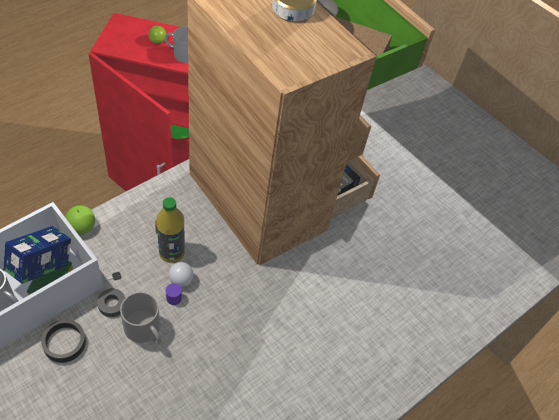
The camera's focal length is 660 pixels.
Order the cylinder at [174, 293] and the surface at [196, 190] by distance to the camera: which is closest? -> The cylinder at [174, 293] is closer to the camera.
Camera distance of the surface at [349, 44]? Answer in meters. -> About 1.27m from the camera.
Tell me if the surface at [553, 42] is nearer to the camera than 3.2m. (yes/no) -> Yes.
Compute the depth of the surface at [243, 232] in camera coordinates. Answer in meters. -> It's roughly 1.62m from the lens.
